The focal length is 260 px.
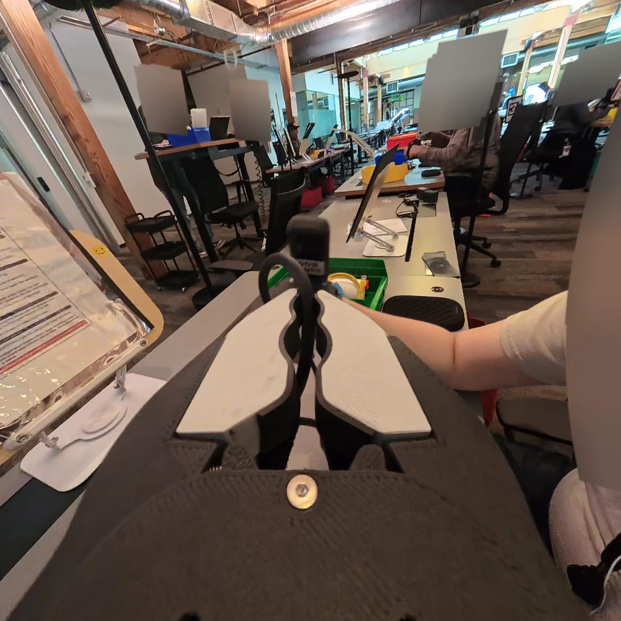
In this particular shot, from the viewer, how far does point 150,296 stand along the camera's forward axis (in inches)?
105.38

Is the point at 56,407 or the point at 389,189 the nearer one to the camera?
the point at 56,407

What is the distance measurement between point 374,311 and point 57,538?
1.817ft

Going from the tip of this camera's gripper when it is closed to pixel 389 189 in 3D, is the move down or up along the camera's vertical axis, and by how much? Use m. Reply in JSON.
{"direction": "up", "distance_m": 0.828}

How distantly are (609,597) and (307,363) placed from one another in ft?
1.431

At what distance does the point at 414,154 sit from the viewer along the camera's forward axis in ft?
7.008

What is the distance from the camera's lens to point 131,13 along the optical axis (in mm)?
3954

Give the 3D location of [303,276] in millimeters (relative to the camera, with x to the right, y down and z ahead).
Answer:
(-3, -15, 119)

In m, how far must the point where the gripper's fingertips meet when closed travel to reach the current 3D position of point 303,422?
0.369

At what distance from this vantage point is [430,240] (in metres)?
1.112

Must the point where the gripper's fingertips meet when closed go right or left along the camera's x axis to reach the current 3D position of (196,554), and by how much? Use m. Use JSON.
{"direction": "left", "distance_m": 0.017}

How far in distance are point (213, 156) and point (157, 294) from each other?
1.456 m

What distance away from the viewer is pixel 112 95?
163.15 inches

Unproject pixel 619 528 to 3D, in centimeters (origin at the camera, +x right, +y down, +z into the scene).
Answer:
(31.6, 22.3, 26.7)

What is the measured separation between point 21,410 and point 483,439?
1.740 ft

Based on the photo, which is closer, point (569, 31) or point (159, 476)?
point (159, 476)

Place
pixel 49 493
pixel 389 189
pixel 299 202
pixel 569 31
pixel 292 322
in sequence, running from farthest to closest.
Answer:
pixel 569 31
pixel 389 189
pixel 299 202
pixel 49 493
pixel 292 322

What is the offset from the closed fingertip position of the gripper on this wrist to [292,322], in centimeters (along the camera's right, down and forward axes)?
(-0.6, 1.3, -4.3)

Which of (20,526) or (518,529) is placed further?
(20,526)

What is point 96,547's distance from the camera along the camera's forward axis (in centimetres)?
4.4

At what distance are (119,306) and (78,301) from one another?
0.059m

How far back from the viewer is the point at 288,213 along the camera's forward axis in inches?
55.25

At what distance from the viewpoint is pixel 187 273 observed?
9.087 feet

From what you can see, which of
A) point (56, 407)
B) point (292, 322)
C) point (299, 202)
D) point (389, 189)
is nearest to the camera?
point (292, 322)

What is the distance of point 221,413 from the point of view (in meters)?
0.068

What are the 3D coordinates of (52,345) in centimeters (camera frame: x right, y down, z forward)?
(-38.9, 5.2, 39.3)

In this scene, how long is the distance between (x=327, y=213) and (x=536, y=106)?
1.461 meters
